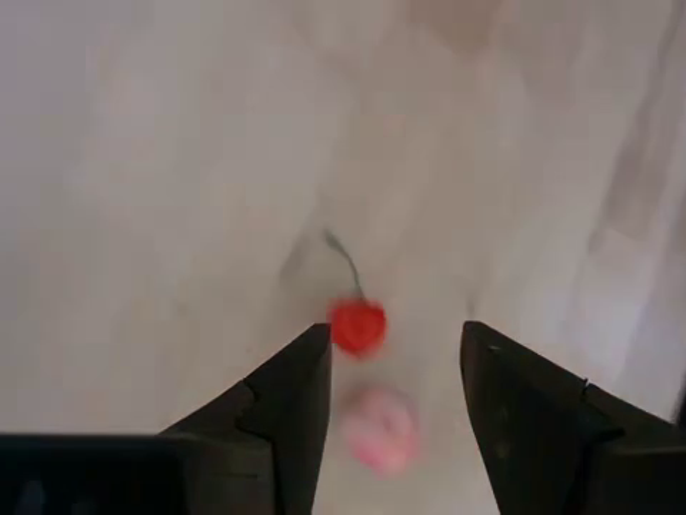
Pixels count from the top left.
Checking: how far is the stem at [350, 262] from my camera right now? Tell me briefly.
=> Depth: 212 mm.
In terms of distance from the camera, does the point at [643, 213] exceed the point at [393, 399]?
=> yep
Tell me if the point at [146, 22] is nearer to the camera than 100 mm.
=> nope
